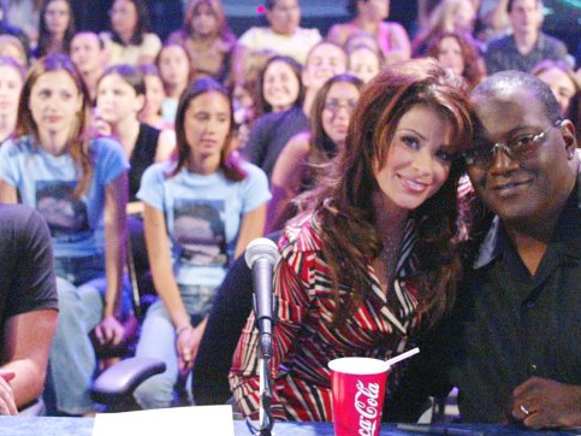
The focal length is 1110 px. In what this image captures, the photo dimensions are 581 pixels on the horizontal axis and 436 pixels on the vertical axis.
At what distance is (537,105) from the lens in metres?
2.13

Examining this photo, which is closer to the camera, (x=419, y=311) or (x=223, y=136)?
(x=419, y=311)

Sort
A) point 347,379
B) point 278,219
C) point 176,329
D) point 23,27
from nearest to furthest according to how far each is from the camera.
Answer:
1. point 347,379
2. point 278,219
3. point 176,329
4. point 23,27

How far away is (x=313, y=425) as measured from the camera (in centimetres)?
200

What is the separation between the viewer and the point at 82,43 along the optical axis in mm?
6628

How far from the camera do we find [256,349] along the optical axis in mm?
2221

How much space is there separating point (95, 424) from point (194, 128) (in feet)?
7.90

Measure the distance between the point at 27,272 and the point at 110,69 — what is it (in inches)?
115

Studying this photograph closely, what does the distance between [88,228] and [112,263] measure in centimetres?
18

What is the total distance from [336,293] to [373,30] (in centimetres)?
557

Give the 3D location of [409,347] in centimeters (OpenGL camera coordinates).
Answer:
(25, -27, -230)

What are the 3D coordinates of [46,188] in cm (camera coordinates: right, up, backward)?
(-92, 11, -419)

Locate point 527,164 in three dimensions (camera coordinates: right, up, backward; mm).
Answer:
(450, 101, -2128)

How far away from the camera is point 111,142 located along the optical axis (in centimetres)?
431

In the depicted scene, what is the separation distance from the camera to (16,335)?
2583 millimetres

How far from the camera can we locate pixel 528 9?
696cm

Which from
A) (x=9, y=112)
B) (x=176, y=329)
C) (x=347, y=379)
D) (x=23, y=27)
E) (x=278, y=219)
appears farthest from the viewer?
(x=23, y=27)

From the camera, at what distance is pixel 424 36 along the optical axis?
7188 mm

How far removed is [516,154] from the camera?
2.13m

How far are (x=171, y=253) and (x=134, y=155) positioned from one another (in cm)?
106

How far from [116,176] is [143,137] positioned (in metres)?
1.03

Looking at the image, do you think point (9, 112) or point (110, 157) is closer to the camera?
point (110, 157)

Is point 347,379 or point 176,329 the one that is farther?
point 176,329
